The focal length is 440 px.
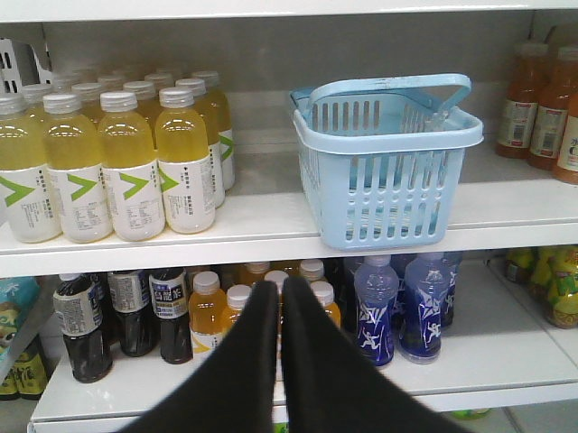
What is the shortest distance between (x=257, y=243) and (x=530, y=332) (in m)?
0.588

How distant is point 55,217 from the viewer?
0.571m

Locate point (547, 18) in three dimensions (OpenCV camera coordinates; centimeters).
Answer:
(49.3, -33.3, 81.1)

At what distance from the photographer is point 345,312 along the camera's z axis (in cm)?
81.9

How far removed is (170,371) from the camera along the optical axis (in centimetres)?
76.5

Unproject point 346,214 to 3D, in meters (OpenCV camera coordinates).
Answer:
(0.079, 0.016, 0.511)

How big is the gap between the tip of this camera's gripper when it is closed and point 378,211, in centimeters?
41.7

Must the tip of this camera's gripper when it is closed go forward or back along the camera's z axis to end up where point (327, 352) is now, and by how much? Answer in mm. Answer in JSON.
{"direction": "back", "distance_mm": 40}

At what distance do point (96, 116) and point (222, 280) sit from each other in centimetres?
34.4

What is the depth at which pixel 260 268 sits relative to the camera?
0.727 m

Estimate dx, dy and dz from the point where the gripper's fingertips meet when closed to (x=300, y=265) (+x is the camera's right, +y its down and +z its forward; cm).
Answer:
(3.7, 7.7, 61.0)

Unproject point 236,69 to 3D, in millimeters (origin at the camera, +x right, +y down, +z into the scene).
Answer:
(-77, -244, 828)

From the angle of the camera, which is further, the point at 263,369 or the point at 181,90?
the point at 181,90

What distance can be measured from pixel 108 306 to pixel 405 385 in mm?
511

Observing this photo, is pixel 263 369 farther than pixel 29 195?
No

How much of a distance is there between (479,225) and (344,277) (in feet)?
0.909

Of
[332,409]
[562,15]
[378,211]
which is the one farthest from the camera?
[562,15]

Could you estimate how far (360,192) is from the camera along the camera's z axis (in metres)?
0.496

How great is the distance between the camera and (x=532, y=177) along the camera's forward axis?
73.5cm

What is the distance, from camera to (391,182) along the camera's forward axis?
492 mm

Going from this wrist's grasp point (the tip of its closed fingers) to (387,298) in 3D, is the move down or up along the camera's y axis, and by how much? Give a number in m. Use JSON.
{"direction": "down", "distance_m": 0.125}

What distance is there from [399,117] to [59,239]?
51.9 centimetres

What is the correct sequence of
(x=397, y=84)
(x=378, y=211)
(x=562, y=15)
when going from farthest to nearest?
1. (x=562, y=15)
2. (x=378, y=211)
3. (x=397, y=84)

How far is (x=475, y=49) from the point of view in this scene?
0.839m

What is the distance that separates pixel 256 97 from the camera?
852mm

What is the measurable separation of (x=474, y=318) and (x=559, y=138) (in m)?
0.368
